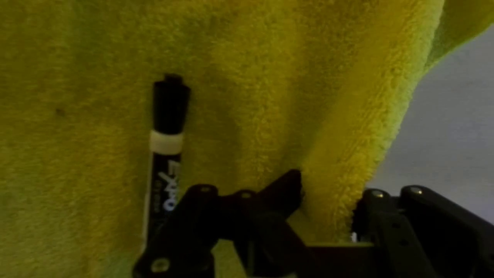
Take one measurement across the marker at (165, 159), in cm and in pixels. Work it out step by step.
Physical size ≈ 1.5 cm
Edge pixels: (151, 158), (180, 160)
Size in pixels = sqrt((180 - 151)^2 + (160 - 158)^2) = 29 px
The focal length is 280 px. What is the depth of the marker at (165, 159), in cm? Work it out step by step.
Depth = focal length * physical size / size in pixels = 280 * 1.5 / 29 = 14.5 cm
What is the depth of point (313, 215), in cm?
14.0
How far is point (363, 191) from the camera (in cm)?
13.3
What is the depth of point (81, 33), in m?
0.128
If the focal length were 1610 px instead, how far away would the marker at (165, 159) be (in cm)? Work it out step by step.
Depth = focal length * physical size / size in pixels = 1610 * 1.5 / 29 = 83.3 cm
